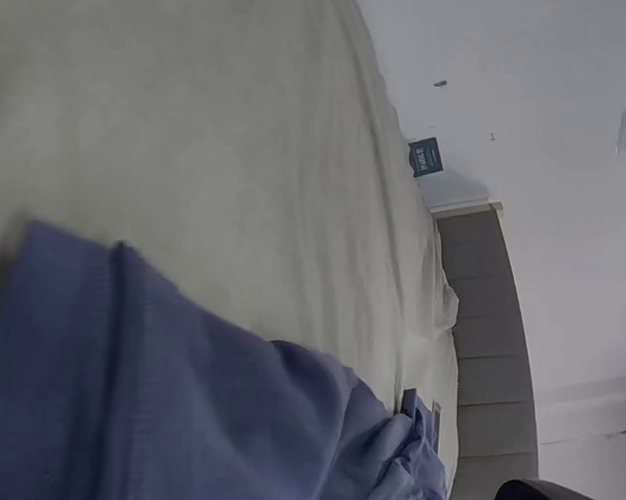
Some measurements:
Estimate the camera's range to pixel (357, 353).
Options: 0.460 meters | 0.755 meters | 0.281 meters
0.281 meters
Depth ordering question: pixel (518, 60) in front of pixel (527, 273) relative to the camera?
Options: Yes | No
Yes
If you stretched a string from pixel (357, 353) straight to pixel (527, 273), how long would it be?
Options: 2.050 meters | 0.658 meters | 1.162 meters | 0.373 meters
2.050 meters
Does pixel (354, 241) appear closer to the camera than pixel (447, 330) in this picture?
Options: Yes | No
Yes
